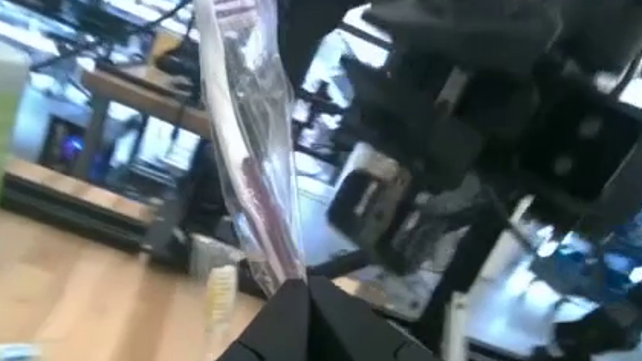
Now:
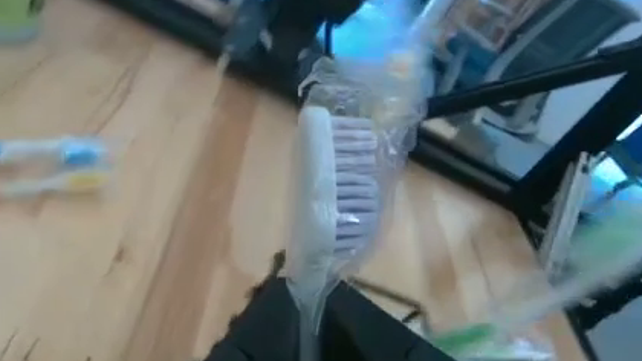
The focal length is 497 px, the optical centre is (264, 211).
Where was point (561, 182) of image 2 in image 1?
[444, 319]
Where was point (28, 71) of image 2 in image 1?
out of view
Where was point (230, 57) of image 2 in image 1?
[149, 254]
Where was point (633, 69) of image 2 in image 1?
[471, 224]
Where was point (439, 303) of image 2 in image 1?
out of view
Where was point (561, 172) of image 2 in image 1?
[442, 310]
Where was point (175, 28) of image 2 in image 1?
[101, 234]
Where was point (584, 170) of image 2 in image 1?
[460, 307]
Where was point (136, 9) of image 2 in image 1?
[68, 223]
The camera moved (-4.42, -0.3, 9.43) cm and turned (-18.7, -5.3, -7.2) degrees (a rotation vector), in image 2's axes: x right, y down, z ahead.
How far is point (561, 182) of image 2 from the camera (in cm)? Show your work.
Same point in image 1: (444, 319)
Lens distortion: small
Corrected for the turn = (444, 319) rotated by (18.7, 5.3, 7.2) degrees = (488, 181)
Disparity in x = 488 - 561 = -73 px
Pixels from centre = 488 - 264 = 224 px
Depth = (focal length · move right - pixels from centre · move ahead) / disparity = (497 · (-4.42) - 224 · 9.43) / (-73) = (-2196.74 - 2112.32) / (-73) = -4309.06 / (-73) = 59.0 cm
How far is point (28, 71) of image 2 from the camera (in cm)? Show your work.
Same point in image 1: out of view, so can't triangulate
Estimated depth ≈ 38.6 cm
